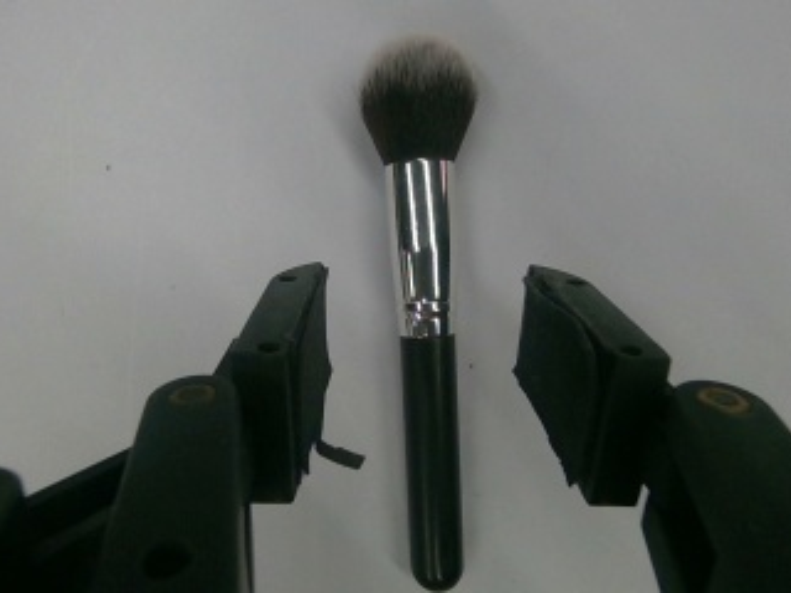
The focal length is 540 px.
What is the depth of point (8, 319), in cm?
17.3
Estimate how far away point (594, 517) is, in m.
0.174
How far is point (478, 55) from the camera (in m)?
0.169
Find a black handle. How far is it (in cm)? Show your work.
Pixel: (428, 352)
Edge pixels: (406, 465), (458, 462)
Size in the image = sqrt((458 - 406)**2 + (465 - 462)**2) = 52 px
True size ~ 1.5 cm
Distance = focal length * true size / size in the image = 540 * 1.5 / 52 = 15.6 cm
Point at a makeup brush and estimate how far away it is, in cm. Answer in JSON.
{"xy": [416, 87], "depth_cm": 14.5}
